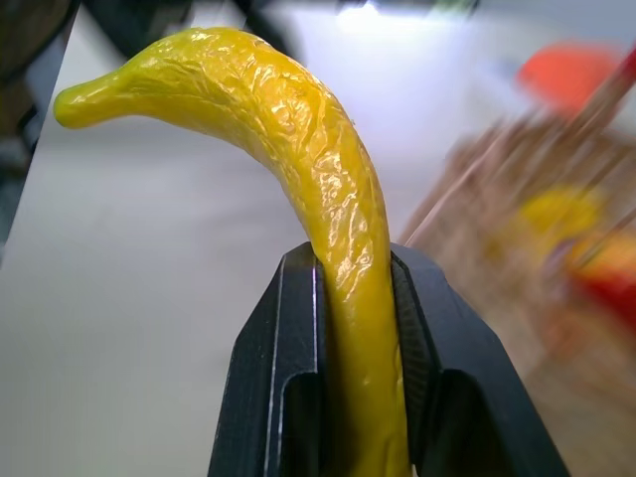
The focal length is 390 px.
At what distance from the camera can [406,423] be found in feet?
0.213

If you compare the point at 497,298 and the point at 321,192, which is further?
the point at 497,298

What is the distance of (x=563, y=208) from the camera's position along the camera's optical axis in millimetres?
229

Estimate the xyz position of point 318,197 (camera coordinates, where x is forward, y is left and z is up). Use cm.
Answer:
(8.4, -0.1, 0.9)

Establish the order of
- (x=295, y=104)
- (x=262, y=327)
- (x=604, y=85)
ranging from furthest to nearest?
1. (x=604, y=85)
2. (x=295, y=104)
3. (x=262, y=327)

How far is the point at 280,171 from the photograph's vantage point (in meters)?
0.094

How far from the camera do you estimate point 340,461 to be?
0.217 ft

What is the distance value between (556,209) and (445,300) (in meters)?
0.204

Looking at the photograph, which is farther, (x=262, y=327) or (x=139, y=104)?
(x=139, y=104)

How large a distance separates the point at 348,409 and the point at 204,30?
0.327 feet

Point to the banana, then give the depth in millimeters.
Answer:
(318, 169), 86 millimeters

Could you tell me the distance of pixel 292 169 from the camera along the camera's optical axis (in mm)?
90

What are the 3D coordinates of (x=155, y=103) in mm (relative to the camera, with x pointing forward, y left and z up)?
(109, 44, 38)

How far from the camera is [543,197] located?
0.231m

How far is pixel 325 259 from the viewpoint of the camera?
0.079 m

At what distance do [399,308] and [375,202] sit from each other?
2.4 cm

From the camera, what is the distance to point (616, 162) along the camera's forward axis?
0.722 ft

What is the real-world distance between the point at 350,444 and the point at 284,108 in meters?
0.072
